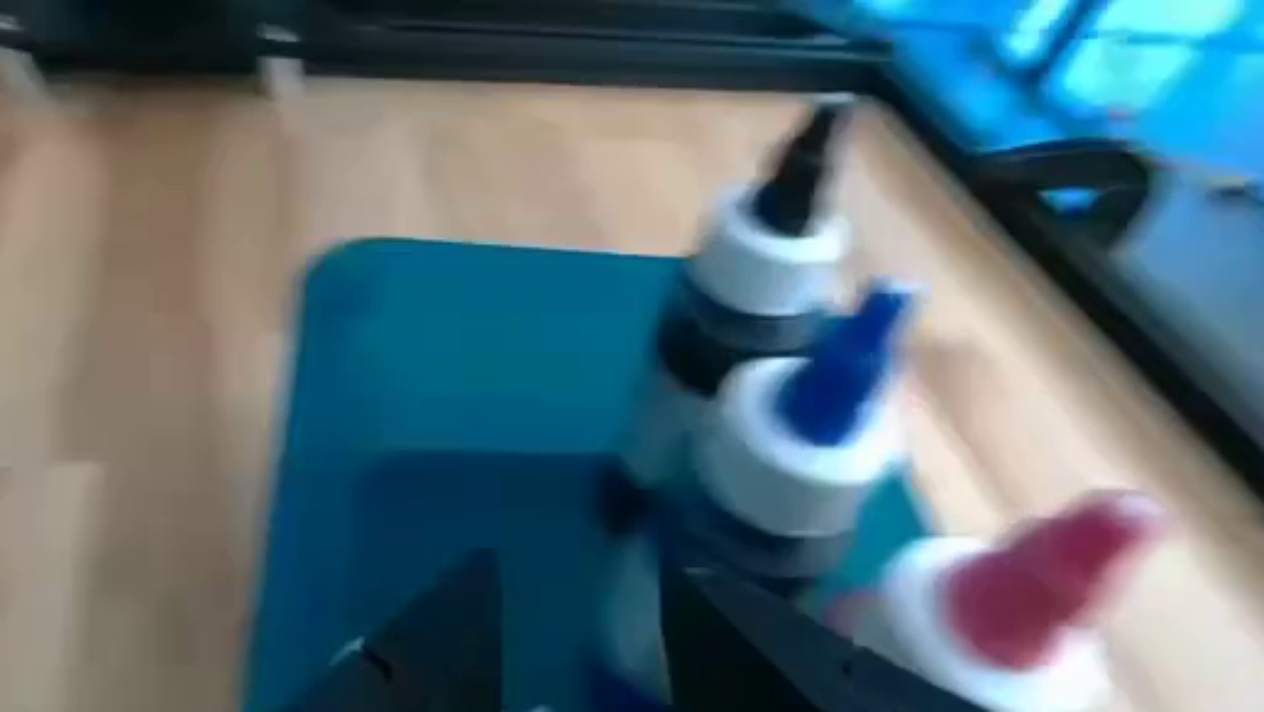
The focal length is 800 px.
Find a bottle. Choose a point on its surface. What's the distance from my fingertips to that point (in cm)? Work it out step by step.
Where the fingertips would meet: at (593, 577), depth ≈ 10.9 cm
Bottle: at (798, 448), depth ≈ 11.8 cm
Ahead = object depth − fingertip depth = 11.8 − 10.9 = 0.9 cm
Right of the fingertips ≈ 3.1 cm
Down from the fingertips ≈ -1.8 cm
Total distance = √(ahead² + right² + down²) = √(0.9² + 3.1² + (-1.8)²) = 3.7 cm
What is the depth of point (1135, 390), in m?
0.29
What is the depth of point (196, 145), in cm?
31.4
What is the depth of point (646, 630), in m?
0.16
